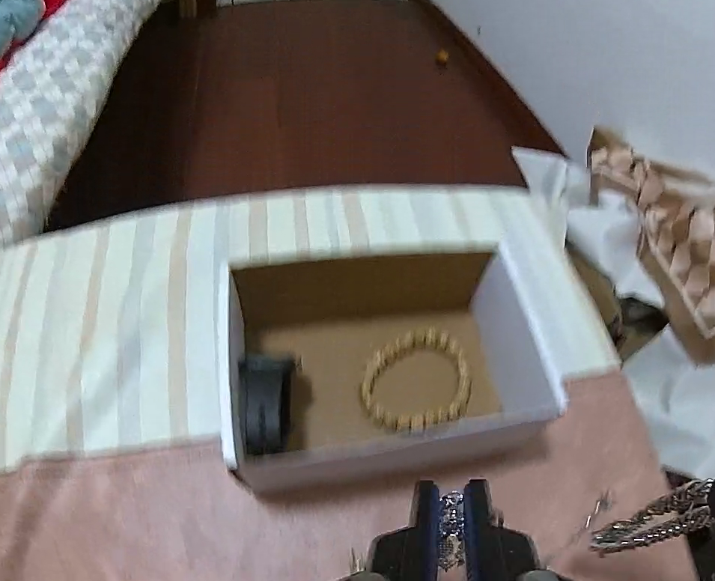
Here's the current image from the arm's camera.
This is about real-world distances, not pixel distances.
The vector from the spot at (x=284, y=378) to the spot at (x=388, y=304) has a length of 10.4 centimetres.
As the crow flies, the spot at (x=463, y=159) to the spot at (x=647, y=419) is 83.5 centimetres.
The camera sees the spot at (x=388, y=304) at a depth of 32.5 centimetres.
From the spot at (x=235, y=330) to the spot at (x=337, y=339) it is 8.0 centimetres.
